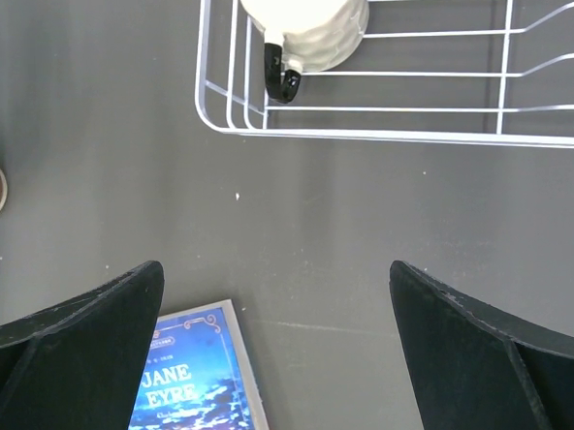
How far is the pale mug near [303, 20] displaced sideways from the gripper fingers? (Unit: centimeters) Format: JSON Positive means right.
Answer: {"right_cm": 1.6}
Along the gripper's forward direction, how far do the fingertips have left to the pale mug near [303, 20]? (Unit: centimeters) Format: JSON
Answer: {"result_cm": 17.0}
